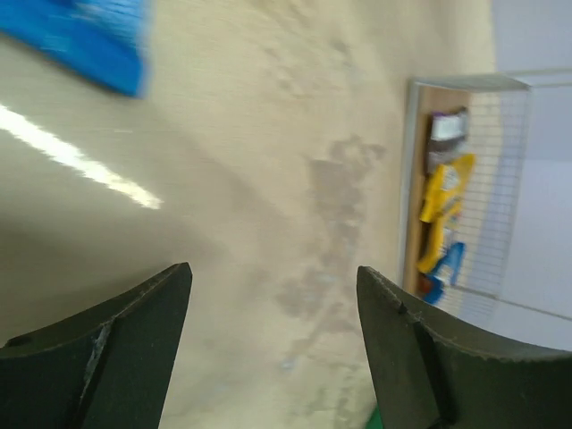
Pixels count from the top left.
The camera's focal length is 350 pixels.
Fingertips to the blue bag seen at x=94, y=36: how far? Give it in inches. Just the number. 4.2
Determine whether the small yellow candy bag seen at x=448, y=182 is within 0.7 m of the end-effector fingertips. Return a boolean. true
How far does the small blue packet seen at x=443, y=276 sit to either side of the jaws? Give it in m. right 0.179
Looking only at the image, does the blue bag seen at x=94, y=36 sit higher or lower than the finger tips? higher
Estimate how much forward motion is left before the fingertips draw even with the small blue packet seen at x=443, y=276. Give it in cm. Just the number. 12.8
